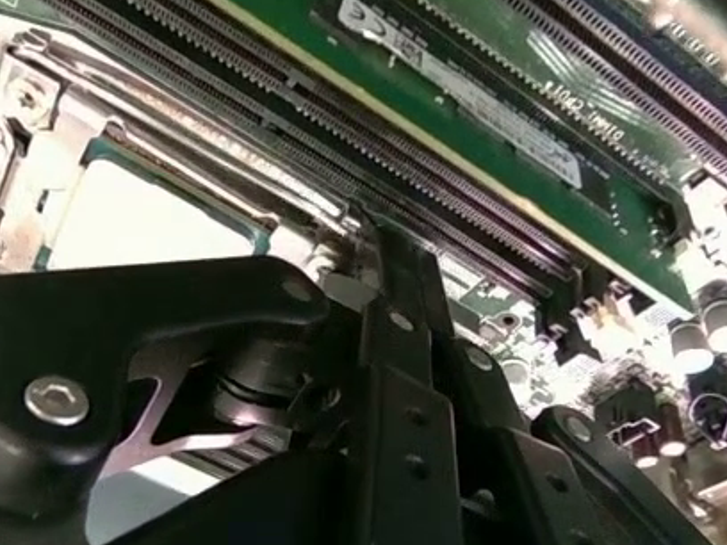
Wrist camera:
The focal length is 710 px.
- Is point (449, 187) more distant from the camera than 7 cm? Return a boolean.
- true
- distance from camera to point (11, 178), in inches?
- 6.0 in
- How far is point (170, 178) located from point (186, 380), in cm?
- 5.8 cm
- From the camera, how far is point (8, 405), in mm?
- 68 mm
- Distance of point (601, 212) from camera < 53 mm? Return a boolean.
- false
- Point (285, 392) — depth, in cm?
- 11.0 cm
